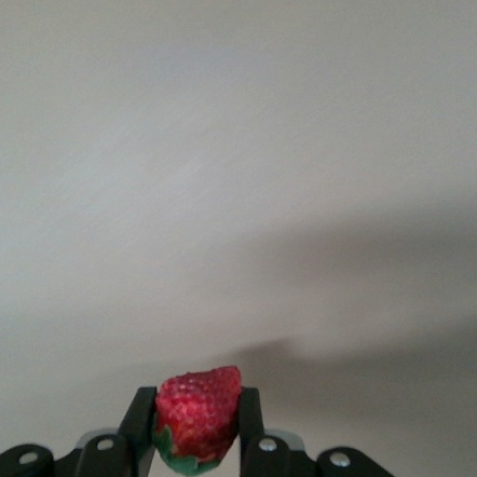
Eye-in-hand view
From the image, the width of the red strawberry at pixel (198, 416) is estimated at 3 cm.
